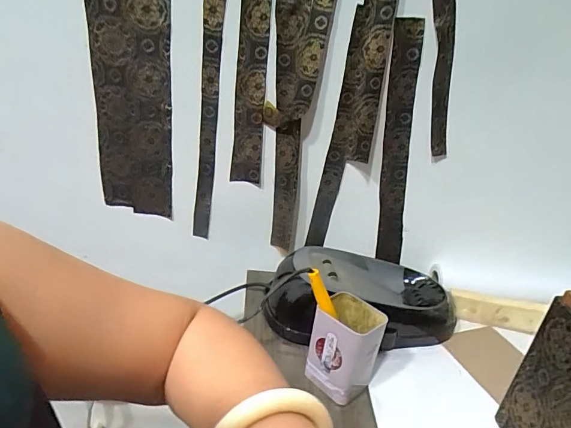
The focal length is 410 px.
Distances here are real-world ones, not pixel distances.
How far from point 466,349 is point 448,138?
1.100ft

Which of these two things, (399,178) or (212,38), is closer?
(212,38)

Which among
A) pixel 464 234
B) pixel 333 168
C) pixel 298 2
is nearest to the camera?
pixel 298 2

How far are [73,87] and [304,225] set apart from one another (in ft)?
1.447

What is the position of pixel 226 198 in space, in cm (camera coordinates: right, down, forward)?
(-9.5, -2.5, 66.8)

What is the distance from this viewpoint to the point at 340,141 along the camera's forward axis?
617 mm

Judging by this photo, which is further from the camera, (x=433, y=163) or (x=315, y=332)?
(x=433, y=163)

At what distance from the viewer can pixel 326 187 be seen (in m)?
0.661

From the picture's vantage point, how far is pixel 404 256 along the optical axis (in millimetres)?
730

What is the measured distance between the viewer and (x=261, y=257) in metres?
0.713

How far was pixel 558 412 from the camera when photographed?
1.393 feet

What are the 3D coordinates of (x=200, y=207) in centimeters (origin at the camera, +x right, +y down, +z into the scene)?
(-14.0, -1.1, 67.8)

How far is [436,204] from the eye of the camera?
69.2 centimetres

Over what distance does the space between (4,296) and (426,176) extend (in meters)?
0.593

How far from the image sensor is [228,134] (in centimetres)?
60.6

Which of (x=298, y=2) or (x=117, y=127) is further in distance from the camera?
(x=117, y=127)

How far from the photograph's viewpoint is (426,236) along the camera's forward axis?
72.0 centimetres

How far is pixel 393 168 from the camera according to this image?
0.651 metres

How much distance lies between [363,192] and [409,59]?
0.205 m

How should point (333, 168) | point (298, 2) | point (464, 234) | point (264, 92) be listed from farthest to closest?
point (464, 234), point (333, 168), point (264, 92), point (298, 2)

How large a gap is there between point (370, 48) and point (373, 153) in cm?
14.8

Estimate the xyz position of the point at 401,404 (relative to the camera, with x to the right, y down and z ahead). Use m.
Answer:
(0.150, 0.246, 0.536)

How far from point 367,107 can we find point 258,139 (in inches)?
6.40
